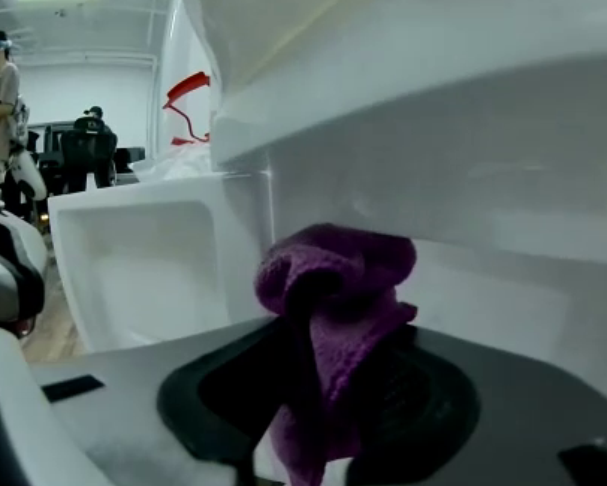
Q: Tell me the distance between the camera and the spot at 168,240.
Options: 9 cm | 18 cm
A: 18 cm
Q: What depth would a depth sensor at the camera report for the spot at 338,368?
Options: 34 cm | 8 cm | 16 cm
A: 8 cm
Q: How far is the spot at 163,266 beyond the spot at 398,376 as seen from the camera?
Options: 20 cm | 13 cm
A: 13 cm
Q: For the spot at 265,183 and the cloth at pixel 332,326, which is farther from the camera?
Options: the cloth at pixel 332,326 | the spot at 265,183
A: the spot at 265,183
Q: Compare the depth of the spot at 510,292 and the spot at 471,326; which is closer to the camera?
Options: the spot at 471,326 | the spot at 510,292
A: the spot at 510,292
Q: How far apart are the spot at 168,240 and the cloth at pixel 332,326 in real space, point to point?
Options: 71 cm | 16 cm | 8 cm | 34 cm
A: 16 cm
